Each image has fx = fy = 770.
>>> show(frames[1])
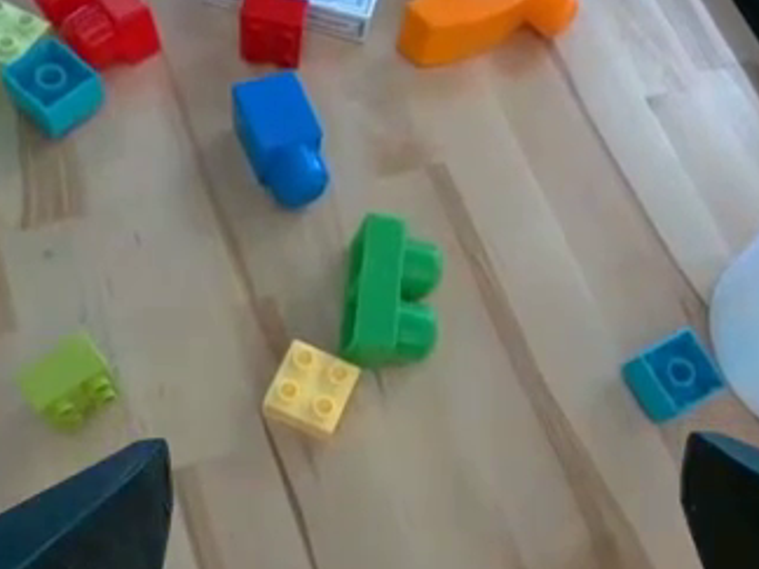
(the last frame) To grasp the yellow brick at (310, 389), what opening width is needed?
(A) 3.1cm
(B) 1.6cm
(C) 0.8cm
(A)

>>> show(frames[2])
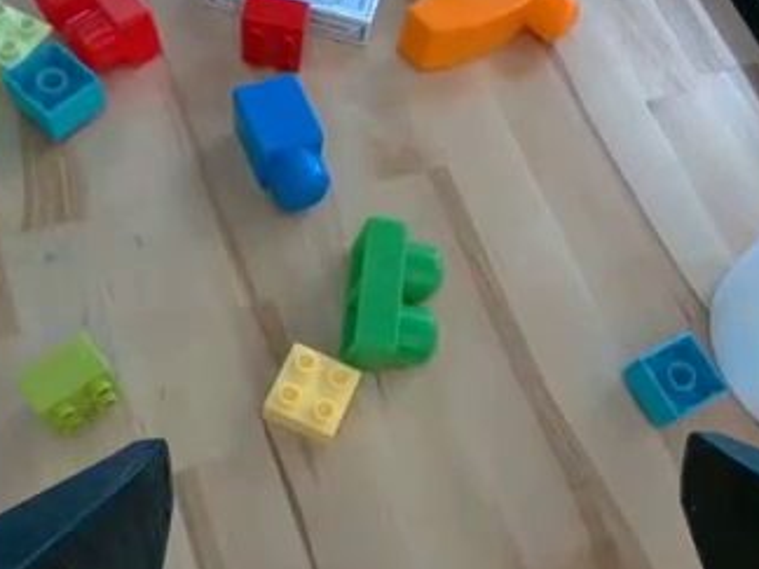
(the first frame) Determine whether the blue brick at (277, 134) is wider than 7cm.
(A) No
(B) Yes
(A)

